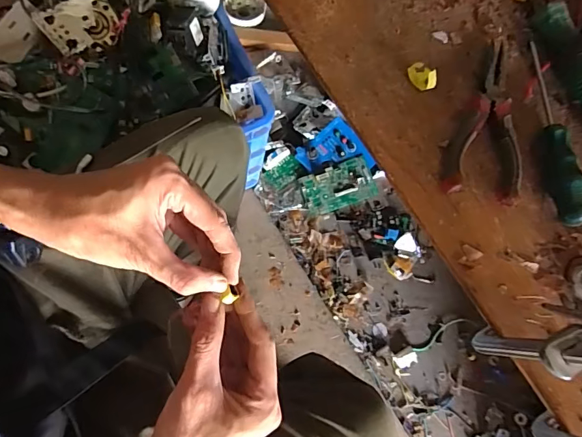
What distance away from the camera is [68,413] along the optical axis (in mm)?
405

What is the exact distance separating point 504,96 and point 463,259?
0.151m

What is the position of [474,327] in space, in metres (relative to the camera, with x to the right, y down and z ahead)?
(0.459, 0.274, 1.096)

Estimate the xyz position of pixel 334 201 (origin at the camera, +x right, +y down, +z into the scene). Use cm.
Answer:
(11.1, -4.5, 110.2)

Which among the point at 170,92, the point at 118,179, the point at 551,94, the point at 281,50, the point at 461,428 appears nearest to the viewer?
the point at 118,179

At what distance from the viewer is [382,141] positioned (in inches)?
15.07

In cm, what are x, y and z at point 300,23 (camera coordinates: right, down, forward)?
(0.9, -18.8, 40.9)

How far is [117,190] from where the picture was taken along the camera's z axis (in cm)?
26.0

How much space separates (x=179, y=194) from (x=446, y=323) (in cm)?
98.2

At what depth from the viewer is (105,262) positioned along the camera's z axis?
27.1 cm

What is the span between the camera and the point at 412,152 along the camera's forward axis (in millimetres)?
383

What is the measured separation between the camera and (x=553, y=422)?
14.20 inches

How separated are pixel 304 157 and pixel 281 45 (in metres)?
0.350

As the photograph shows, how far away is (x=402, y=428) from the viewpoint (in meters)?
1.001

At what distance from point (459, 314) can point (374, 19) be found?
0.878m

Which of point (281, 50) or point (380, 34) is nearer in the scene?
point (380, 34)

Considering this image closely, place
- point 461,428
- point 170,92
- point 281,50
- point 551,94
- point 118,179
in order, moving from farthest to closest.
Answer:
1. point 281,50
2. point 461,428
3. point 170,92
4. point 551,94
5. point 118,179

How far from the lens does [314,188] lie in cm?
110.5

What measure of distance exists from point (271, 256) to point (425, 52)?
71.3 cm

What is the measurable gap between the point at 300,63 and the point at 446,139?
3.075 ft

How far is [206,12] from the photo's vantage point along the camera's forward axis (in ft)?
2.512

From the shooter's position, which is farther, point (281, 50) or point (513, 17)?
point (281, 50)

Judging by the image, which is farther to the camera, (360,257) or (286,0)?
(360,257)
